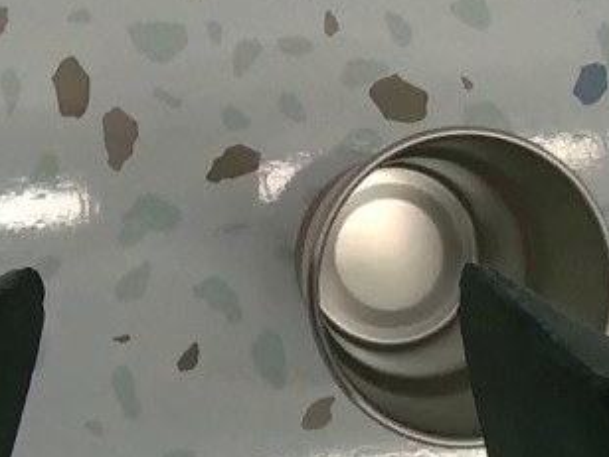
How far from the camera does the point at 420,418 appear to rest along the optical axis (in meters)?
0.206

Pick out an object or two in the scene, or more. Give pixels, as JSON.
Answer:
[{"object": "lone steel cup", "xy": [451, 270]}]

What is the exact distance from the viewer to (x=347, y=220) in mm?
269

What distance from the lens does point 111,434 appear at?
0.265 m

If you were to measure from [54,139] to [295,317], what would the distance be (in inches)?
4.01

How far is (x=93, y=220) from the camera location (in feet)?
0.853

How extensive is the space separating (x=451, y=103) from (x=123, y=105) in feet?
0.375

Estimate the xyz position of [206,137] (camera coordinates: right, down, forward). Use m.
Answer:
(-0.034, -0.031, 0.262)

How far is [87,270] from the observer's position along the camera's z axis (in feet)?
0.855

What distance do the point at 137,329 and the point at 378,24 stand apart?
0.134m

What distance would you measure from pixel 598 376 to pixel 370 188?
18.1cm

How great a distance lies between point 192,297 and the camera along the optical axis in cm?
26.5

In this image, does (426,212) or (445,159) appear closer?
(445,159)

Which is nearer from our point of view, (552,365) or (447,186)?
(552,365)

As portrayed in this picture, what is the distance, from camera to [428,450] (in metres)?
0.277

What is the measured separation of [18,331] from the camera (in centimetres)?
13.5

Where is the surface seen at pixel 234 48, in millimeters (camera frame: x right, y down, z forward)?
(-24, -62, 262)

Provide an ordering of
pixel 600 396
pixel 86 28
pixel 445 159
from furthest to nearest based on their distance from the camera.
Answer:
pixel 86 28
pixel 445 159
pixel 600 396
